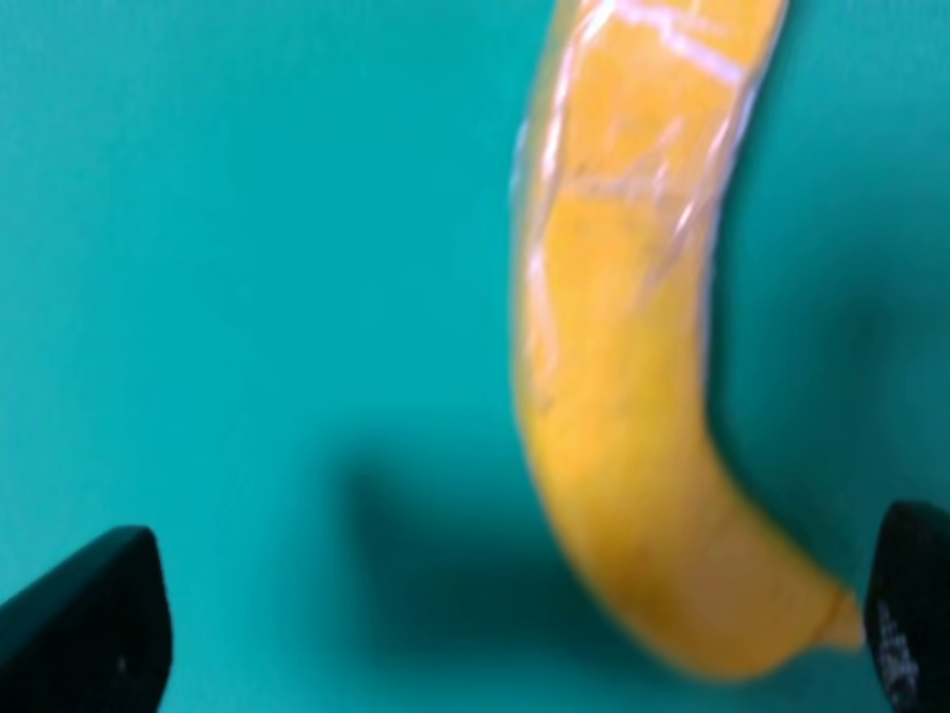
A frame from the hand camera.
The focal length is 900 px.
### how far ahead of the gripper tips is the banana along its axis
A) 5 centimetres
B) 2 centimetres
A

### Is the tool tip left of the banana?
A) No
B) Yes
B

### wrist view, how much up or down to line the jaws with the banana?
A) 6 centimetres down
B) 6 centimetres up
B

